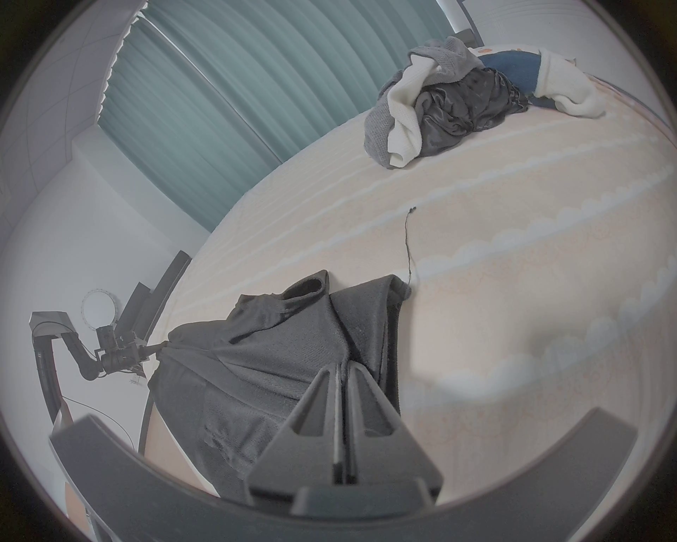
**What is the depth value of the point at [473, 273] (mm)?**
Roughly 98 mm from the viewpoint.

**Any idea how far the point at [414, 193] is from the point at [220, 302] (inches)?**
Looks like 13.6 in.

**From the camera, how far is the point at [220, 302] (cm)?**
29.5 cm.

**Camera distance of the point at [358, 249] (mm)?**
Its depth is about 170 mm.

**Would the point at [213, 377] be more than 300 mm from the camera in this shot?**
no

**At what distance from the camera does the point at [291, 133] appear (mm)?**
Close to 1256 mm.

